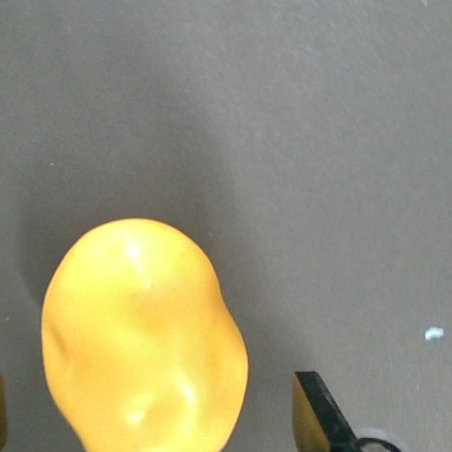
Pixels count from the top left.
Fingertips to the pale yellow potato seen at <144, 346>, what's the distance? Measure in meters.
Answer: I'd put it at 0.027 m.
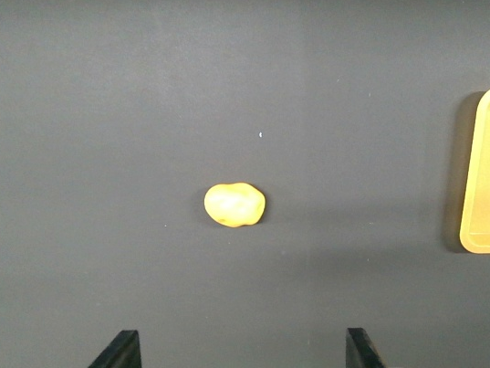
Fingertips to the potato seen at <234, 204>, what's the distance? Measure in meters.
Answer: I'd put it at 0.377 m.
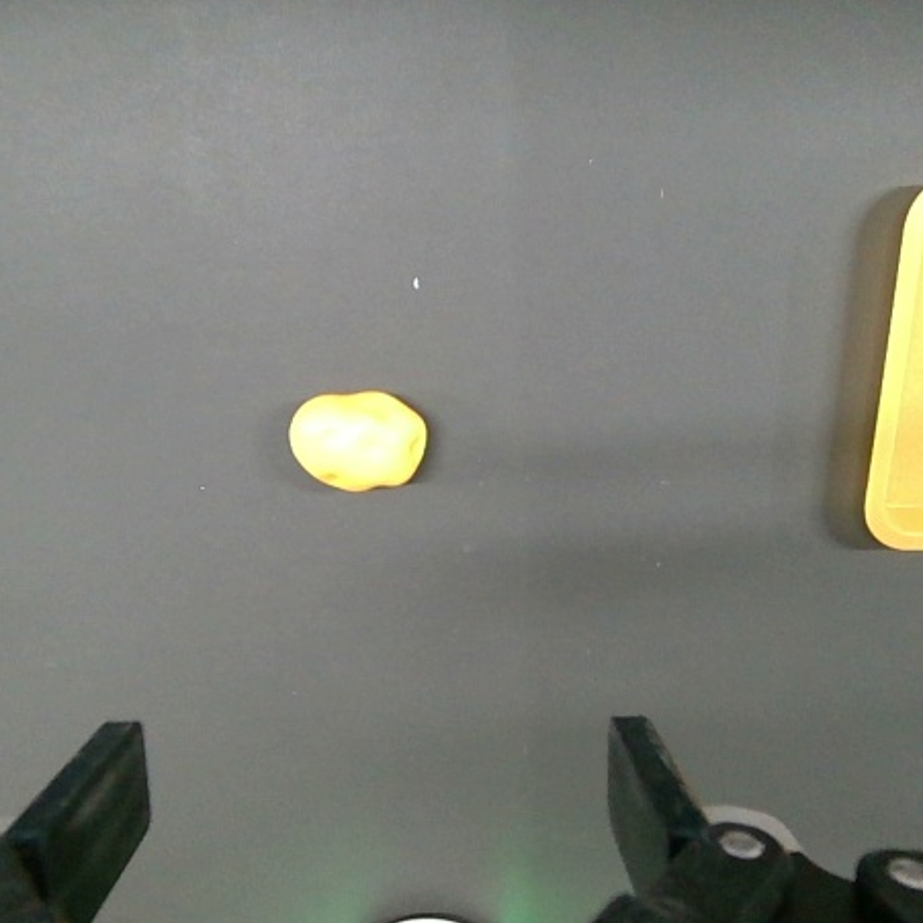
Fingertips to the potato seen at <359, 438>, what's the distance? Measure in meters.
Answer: I'd put it at 0.374 m.
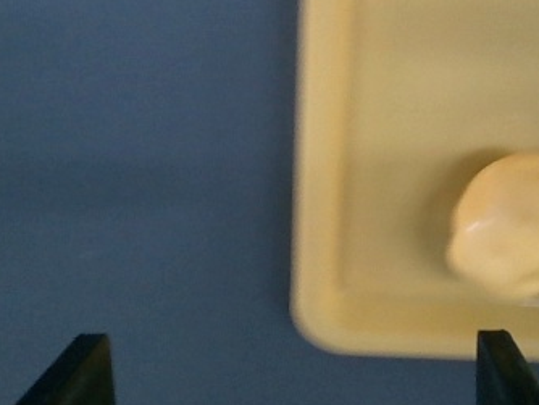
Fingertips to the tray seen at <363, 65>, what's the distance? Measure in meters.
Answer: I'd put it at 0.220 m.
